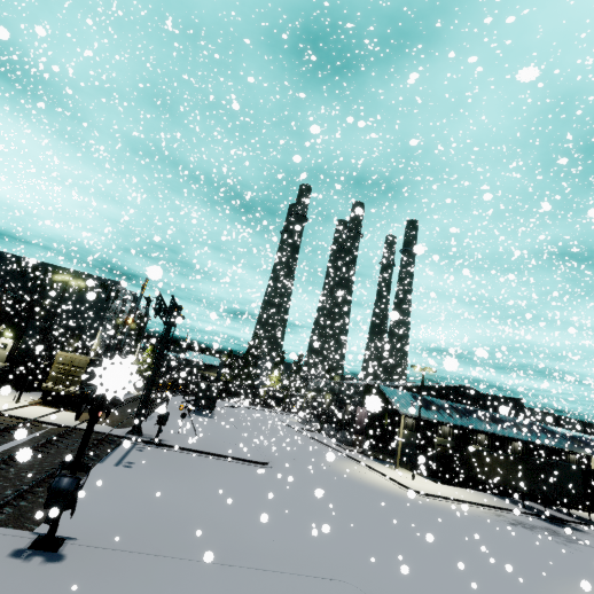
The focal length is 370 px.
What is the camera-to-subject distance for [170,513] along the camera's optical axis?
14542 mm

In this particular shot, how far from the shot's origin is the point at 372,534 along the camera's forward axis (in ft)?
57.3

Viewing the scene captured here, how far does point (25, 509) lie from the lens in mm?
11812

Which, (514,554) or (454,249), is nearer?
(454,249)

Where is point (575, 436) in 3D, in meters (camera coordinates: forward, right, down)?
(56.59, 41.31, 20.52)

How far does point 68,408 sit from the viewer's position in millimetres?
29748

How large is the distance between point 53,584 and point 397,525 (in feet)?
53.9

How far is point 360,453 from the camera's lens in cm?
4444

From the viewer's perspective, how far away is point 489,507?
30249 mm

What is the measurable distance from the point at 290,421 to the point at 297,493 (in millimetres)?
49128

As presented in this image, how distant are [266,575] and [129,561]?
149 inches

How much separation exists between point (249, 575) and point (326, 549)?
4829 mm

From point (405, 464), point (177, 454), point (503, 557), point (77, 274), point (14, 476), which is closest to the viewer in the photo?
point (14, 476)

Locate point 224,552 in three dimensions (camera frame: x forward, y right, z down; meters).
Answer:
(12.42, -2.35, 8.16)

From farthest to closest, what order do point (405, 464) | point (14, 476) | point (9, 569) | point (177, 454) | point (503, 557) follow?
point (405, 464), point (177, 454), point (503, 557), point (14, 476), point (9, 569)

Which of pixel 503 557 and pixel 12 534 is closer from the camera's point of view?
pixel 12 534

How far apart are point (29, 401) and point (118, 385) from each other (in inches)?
1433

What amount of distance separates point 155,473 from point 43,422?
395 inches

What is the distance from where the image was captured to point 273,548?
13.6 metres

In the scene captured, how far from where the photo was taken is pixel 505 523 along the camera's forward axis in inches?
1035

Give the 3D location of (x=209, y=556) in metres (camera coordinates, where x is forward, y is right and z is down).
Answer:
(6.78, -1.54, 4.53)

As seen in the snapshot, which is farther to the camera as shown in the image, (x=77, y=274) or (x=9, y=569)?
(x=77, y=274)

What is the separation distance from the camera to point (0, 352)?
3955 cm
